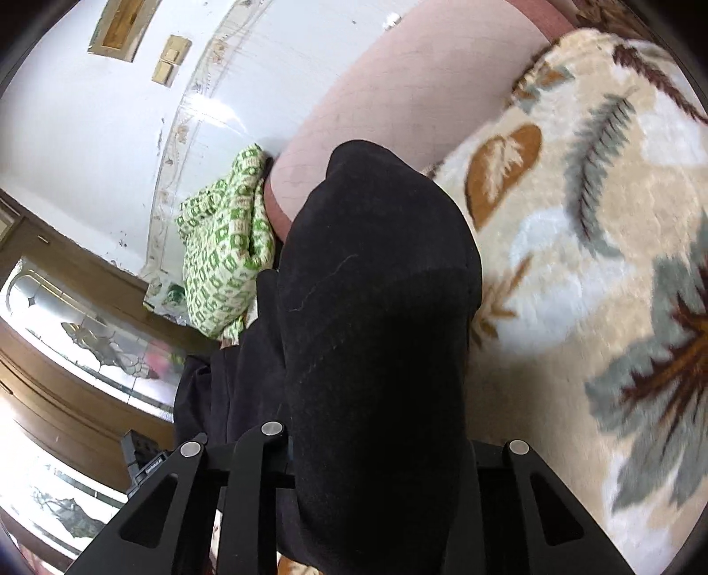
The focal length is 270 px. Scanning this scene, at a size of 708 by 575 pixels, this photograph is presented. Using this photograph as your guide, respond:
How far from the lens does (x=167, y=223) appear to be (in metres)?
0.924

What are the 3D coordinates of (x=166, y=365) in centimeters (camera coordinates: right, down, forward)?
(-87.1, 28.5, 105.8)

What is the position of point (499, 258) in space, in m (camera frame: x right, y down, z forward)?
(0.132, -0.042, 0.213)

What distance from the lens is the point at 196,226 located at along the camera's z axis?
2.681 feet

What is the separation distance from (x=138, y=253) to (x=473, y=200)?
1.478 m

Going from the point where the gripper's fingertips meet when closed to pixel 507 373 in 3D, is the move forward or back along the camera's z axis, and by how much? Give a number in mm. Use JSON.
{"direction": "forward", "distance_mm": 36}

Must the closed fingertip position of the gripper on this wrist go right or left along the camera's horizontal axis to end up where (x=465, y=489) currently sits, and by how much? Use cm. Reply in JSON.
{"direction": "right", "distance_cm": 2.7}

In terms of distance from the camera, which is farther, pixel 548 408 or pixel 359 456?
pixel 548 408

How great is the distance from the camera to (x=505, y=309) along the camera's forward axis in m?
0.189

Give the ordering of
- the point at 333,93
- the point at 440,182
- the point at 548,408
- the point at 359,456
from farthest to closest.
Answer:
the point at 333,93 → the point at 440,182 → the point at 548,408 → the point at 359,456

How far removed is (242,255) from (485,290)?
0.481 meters

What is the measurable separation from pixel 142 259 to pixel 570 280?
1.590 meters

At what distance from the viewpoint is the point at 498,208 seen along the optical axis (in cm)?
23.0

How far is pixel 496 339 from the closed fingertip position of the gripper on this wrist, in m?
0.124

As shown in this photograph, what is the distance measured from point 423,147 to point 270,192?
1.197 ft

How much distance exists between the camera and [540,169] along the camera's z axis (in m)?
0.197

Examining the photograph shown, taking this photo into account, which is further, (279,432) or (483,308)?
(483,308)

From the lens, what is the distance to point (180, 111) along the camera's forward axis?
22.15 inches

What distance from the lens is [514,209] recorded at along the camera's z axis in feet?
0.695

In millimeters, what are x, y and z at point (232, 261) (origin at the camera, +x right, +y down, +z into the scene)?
(-249, -94, 539)

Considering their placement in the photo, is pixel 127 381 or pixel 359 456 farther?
pixel 127 381

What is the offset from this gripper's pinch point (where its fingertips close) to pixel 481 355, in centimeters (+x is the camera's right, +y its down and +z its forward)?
(10.0, 0.2, 6.1)

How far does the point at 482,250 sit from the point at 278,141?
2.271 feet

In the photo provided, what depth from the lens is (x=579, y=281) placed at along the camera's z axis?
13.6 cm

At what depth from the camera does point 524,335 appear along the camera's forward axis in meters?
0.166

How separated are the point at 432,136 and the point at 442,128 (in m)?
0.023

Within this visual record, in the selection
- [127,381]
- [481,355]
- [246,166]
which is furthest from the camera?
[127,381]
